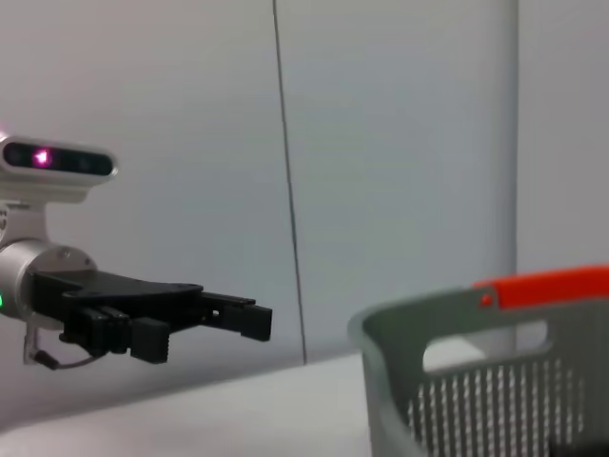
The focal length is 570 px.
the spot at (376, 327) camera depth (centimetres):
40.0
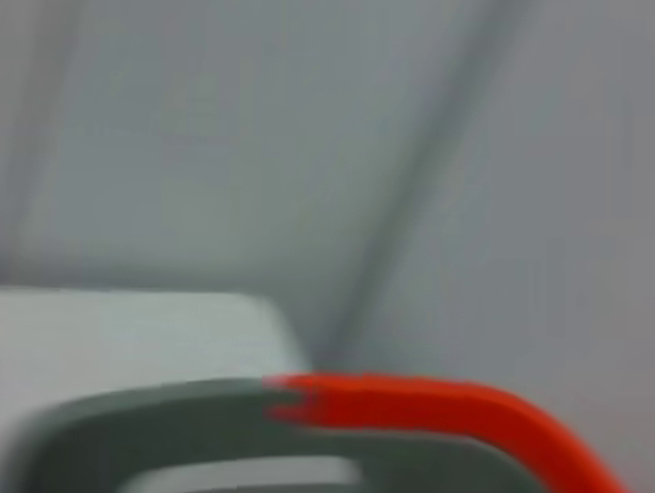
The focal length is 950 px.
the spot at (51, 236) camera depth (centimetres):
70.1
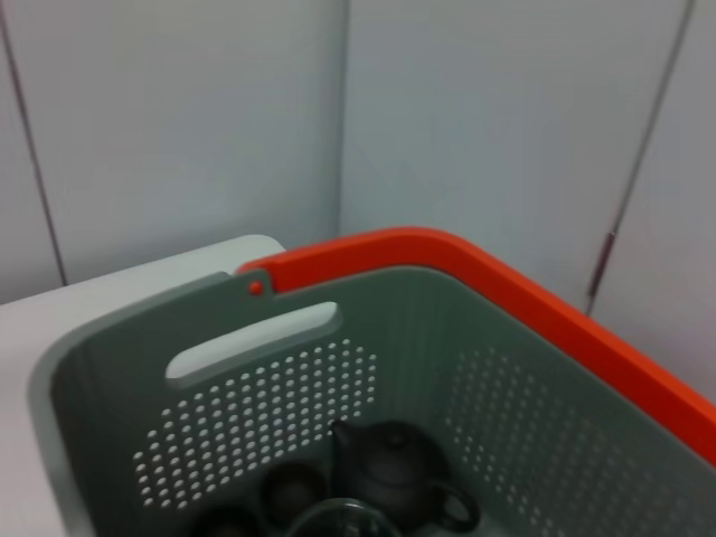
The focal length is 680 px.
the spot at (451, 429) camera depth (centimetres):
46.8
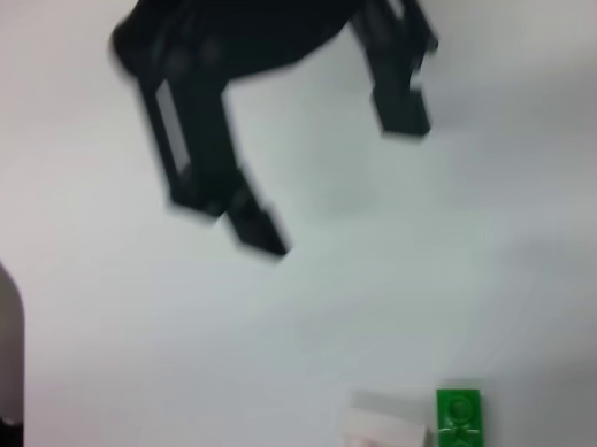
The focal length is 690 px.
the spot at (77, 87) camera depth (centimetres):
36.7
